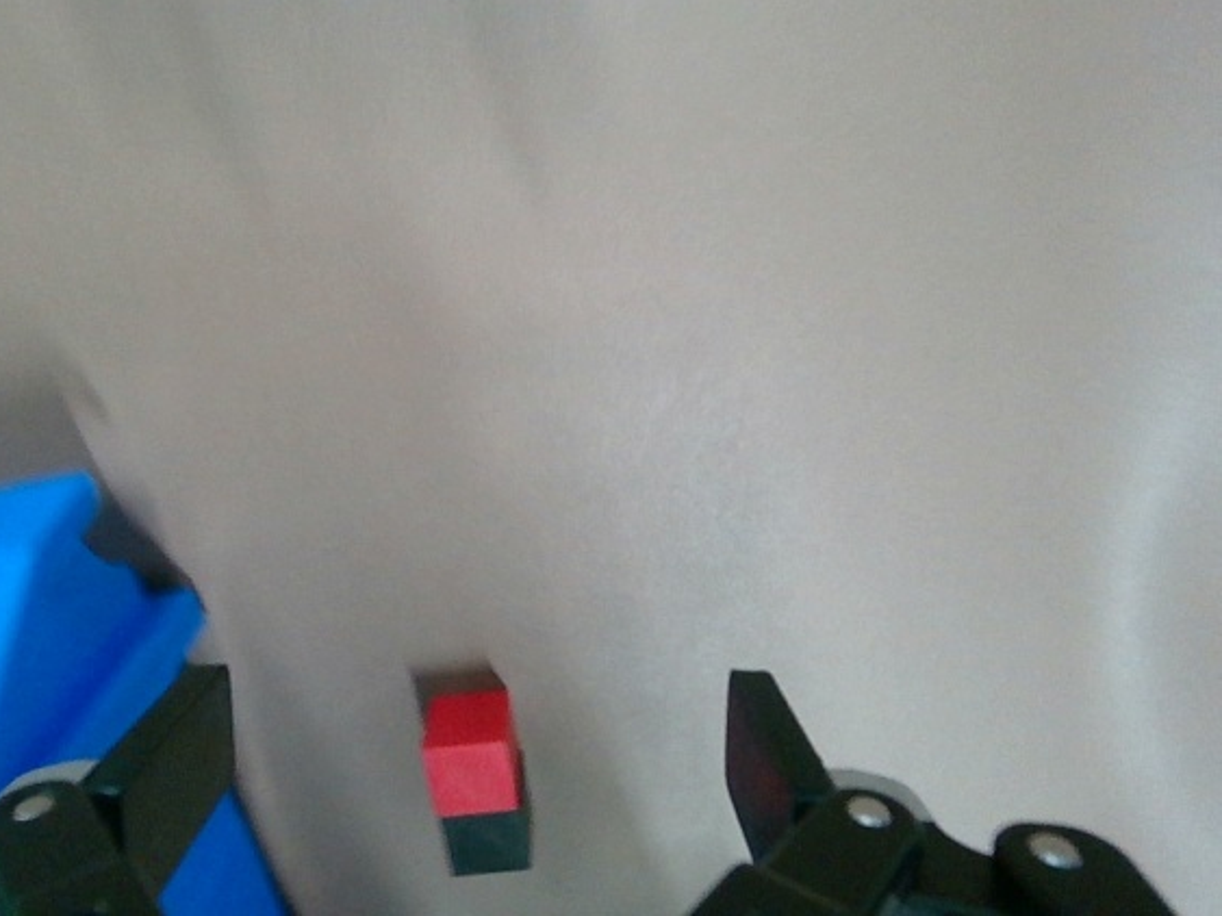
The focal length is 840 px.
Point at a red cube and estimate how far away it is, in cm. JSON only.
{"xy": [472, 747], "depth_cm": 31.4}
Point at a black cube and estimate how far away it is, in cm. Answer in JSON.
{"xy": [487, 843], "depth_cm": 32.7}
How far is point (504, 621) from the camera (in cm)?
35.5
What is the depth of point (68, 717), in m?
0.249
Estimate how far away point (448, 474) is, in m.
0.333
